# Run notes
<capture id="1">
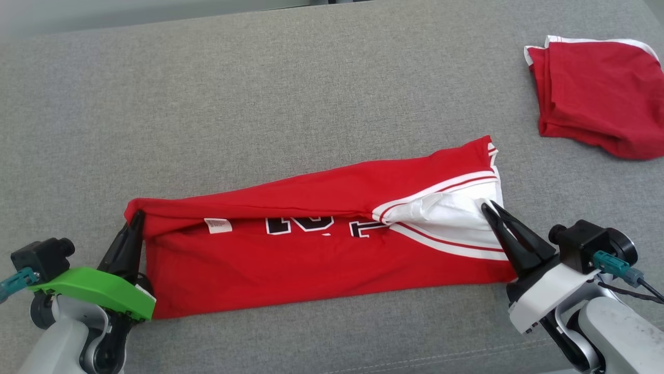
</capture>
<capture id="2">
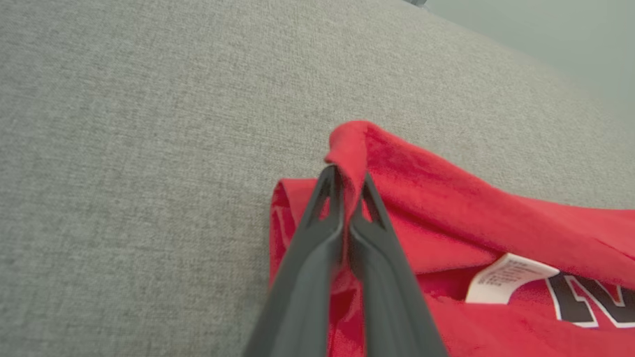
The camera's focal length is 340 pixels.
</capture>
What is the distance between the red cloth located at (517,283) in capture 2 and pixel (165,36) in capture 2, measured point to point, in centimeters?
~20.1 cm
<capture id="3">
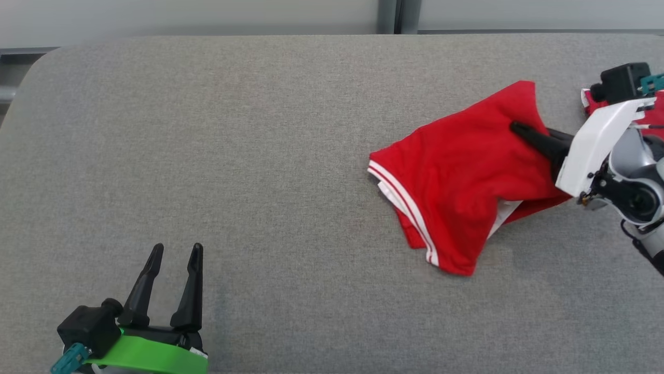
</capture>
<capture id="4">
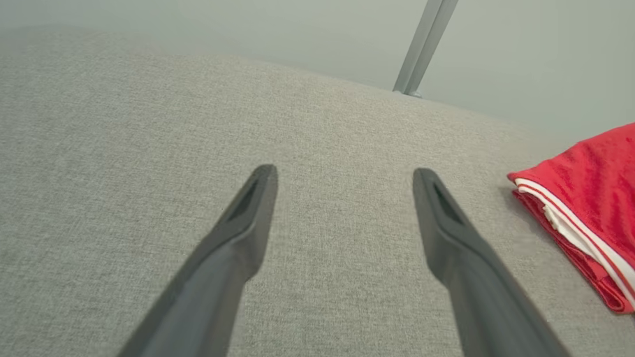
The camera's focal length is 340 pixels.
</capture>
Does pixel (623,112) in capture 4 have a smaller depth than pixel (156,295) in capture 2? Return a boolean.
False
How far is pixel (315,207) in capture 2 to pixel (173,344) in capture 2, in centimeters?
~6.5 cm
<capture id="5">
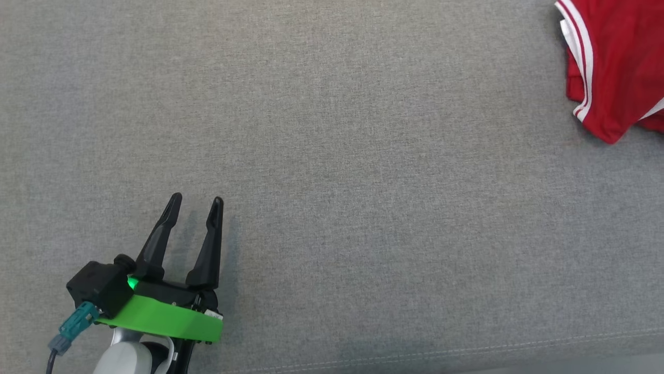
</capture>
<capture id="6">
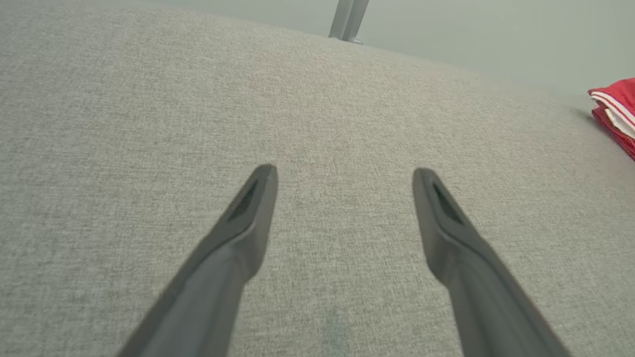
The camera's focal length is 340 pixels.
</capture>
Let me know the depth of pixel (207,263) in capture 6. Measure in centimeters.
~7.5 cm
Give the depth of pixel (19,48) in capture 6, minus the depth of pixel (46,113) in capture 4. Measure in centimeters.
-5.6 cm
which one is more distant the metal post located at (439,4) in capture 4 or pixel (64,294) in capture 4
The metal post located at (439,4) in capture 4
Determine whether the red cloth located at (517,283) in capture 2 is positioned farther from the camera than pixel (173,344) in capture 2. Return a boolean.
True
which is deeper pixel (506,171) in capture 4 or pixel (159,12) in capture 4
Pixel (159,12) in capture 4
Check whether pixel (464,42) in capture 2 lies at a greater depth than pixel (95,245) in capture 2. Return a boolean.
True
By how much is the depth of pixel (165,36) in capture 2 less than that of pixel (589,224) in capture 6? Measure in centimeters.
7.3 cm
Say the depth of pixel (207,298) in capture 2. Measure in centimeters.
~11.7 cm
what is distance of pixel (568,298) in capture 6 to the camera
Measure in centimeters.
~18.9 cm
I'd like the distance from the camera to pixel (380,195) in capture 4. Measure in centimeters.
~27.3 cm
